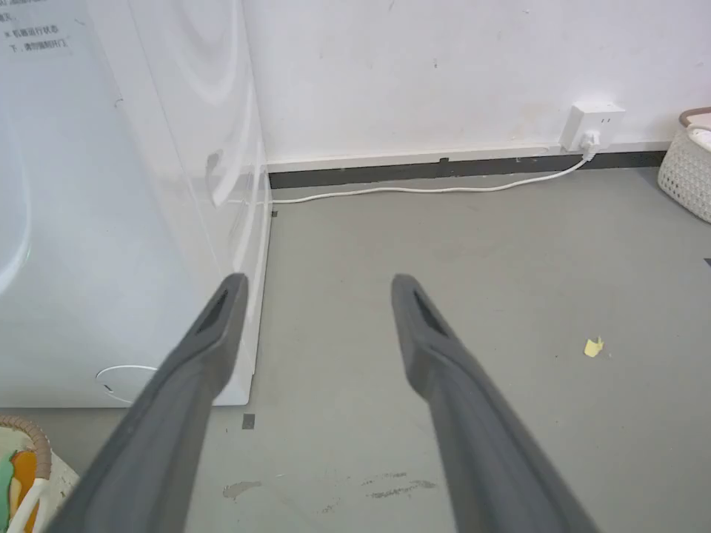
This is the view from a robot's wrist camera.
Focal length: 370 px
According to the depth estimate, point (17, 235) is 24.7 cm from the camera.
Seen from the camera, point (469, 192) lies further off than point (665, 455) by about 35.8 cm.
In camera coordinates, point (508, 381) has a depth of 53.8 cm.
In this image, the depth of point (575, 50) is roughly 71.4 cm.
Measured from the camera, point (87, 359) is 35.3 cm away.
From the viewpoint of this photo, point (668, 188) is 84.8 cm away.
